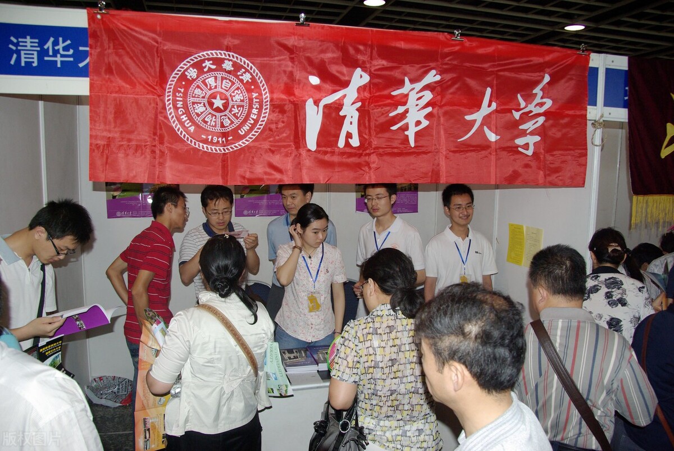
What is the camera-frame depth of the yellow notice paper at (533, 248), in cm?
325.3
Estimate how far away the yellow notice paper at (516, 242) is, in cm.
343.6
